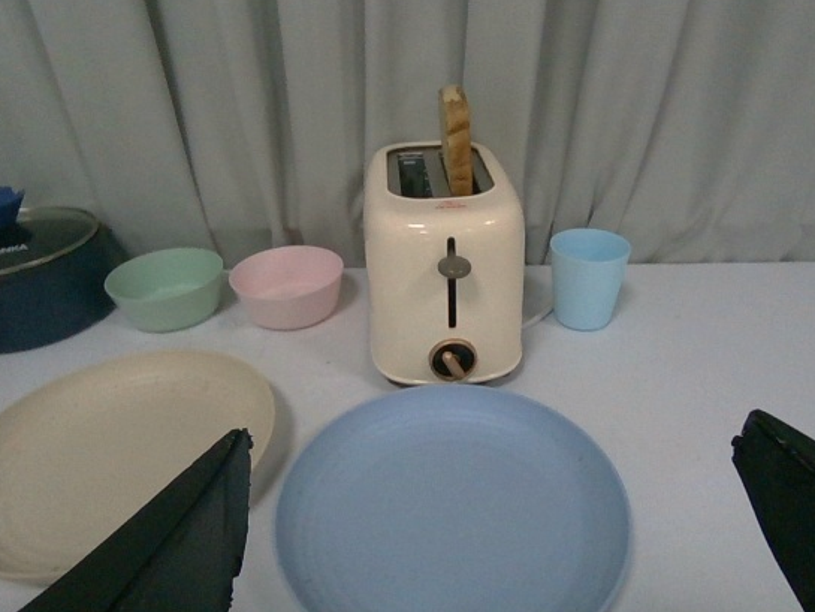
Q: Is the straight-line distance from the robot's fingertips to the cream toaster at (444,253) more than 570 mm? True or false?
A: False
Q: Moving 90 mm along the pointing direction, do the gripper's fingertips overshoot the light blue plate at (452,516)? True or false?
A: False
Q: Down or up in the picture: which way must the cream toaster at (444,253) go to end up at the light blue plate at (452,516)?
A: Down
